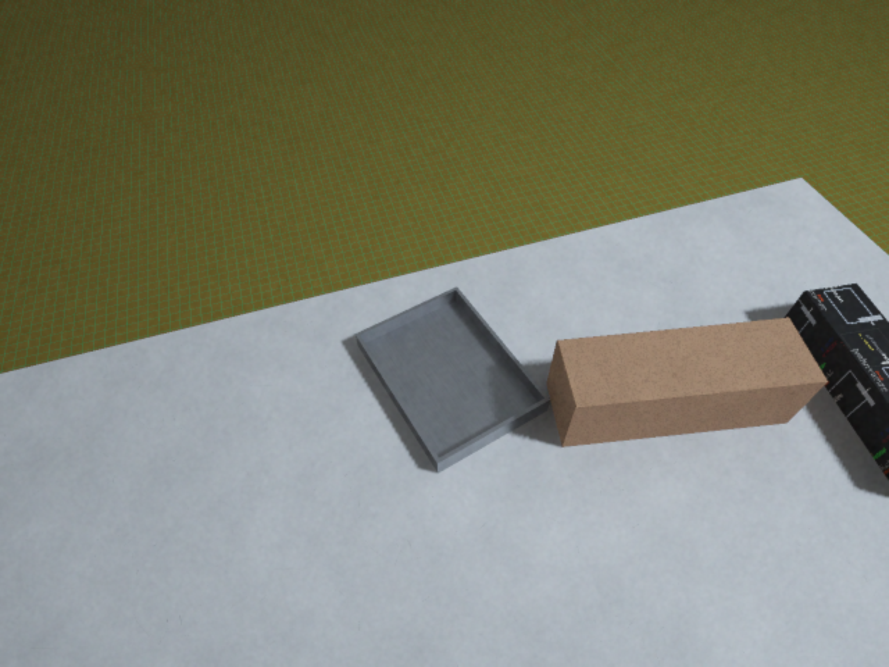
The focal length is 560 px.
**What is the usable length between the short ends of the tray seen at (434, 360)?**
Approximately 15.2 cm

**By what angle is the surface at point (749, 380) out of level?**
Approximately 0 deg

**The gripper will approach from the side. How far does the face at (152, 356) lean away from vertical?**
Approximately 90 deg

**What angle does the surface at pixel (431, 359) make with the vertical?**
Approximately 90 deg

